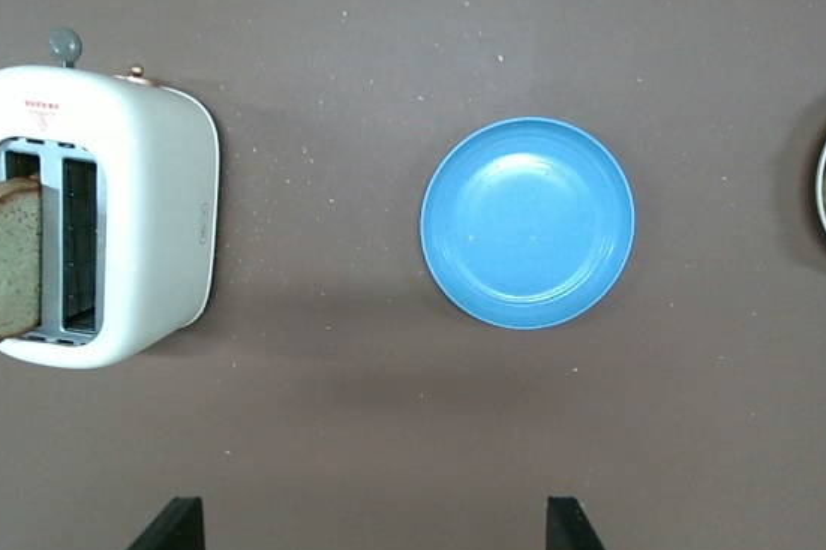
- To bring the toaster and the gripper together by moving only the gripper, which way should it go in the camera view: right or left?
A) left
B) right
- A
- In the camera view, is neither 'the gripper is right of the toaster' nor 'the toaster is left of the gripper' false?
A) no
B) yes
- B
